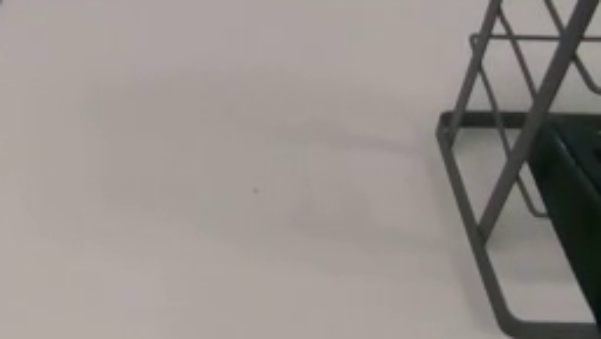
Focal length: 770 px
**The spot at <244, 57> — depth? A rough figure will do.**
The camera is 483 millimeters from the spot at <244, 57>.

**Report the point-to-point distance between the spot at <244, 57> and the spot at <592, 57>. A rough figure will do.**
Looks like 222 millimeters.

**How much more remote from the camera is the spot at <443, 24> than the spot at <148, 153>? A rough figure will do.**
It's 135 millimeters deeper.

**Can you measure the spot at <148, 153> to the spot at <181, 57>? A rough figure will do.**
About 97 millimeters.

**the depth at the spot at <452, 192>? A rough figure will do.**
Roughly 404 millimeters from the viewpoint.

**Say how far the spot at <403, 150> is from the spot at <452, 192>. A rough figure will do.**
Roughly 38 millimeters.

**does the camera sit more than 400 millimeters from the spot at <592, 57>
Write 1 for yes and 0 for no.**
1

